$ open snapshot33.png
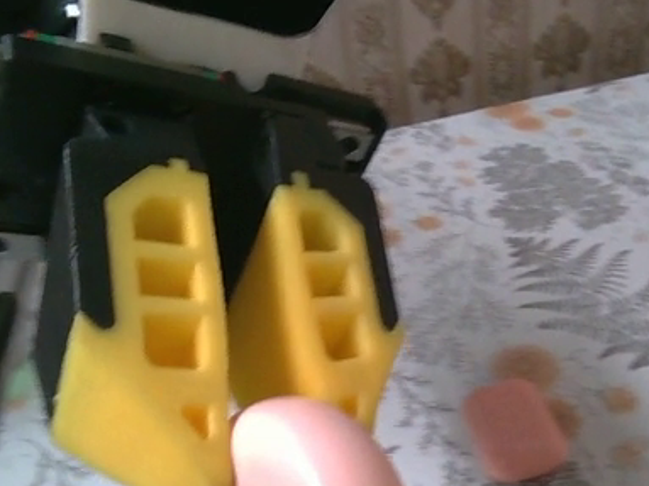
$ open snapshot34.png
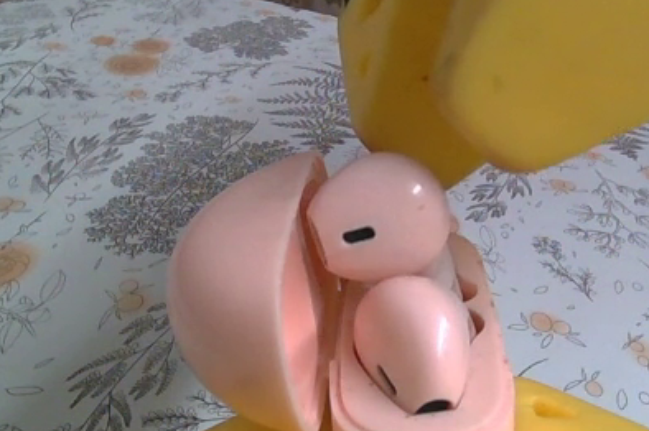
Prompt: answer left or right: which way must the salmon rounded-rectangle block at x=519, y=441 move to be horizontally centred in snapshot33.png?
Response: left

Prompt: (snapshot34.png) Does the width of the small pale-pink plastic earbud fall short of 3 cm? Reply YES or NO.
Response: YES

